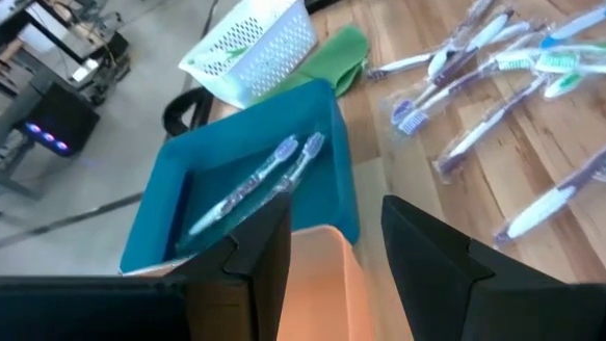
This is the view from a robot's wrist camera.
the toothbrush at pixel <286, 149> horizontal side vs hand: left
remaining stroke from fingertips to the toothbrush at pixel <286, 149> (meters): 0.299
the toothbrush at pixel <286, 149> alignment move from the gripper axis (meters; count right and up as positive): (-0.038, -0.078)
